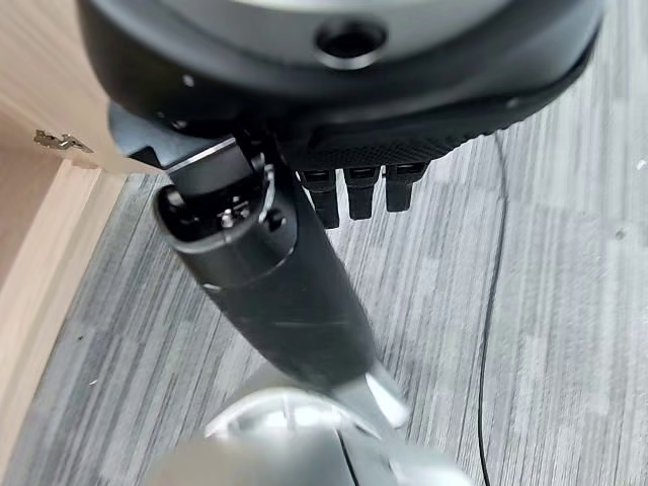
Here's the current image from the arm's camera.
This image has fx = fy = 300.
| the surface at (150, 405) depth value | 23.7 inches. |
| farther one between the surface at (302, 437) and the surface at (124, 262) | The surface at (124, 262). |
| the surface at (422, 27) camera depth | 1.7 inches. |
